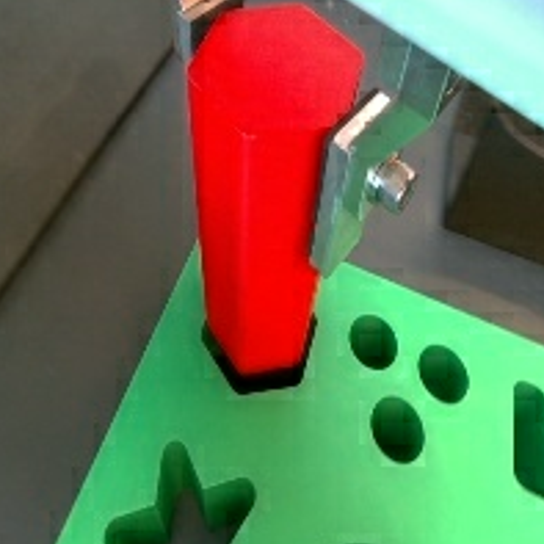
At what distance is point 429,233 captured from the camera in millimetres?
304

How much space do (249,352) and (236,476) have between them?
3.8 cm

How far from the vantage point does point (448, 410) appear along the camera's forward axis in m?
0.189

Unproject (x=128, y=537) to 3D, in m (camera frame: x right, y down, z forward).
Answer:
(-0.058, 0.081, 0.170)

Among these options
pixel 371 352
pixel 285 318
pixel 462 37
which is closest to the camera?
pixel 462 37

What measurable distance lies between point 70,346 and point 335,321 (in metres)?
0.152

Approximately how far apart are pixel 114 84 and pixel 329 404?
26.1 centimetres

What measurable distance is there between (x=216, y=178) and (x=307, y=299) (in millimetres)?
49

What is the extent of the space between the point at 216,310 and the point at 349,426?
0.066 metres

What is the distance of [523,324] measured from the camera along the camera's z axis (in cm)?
27.4

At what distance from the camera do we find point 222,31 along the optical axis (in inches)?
5.04

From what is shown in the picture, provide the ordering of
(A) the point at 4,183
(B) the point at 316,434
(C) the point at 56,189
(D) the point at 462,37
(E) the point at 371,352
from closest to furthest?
(D) the point at 462,37, (B) the point at 316,434, (E) the point at 371,352, (A) the point at 4,183, (C) the point at 56,189

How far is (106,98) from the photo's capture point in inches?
12.83

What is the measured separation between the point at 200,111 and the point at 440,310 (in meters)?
0.145

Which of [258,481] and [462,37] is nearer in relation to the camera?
[462,37]

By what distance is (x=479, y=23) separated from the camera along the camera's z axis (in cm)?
6.6

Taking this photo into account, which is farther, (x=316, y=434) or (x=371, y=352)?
(x=371, y=352)

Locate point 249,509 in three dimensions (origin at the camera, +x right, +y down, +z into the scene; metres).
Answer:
(-0.009, 0.075, 0.181)

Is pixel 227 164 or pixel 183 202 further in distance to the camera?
pixel 183 202

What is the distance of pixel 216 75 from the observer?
11.8cm

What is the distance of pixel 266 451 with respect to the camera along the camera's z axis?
0.175 m

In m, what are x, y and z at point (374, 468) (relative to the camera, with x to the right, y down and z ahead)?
(0.040, 0.059, 0.175)

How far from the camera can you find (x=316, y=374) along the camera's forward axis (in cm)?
19.2
